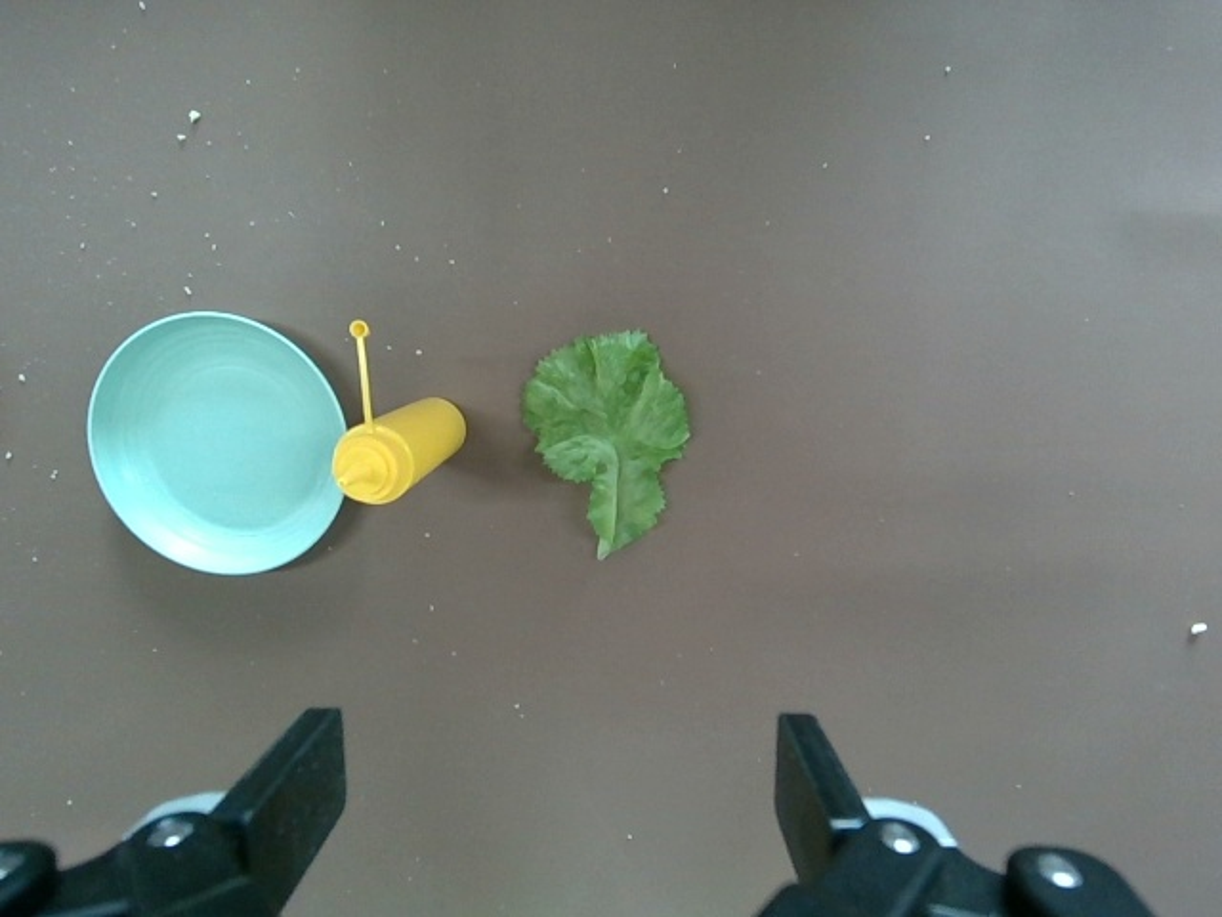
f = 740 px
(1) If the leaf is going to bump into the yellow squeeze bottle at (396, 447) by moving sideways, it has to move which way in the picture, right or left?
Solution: Left
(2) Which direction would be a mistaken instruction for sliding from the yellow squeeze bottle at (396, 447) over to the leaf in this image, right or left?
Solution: Left
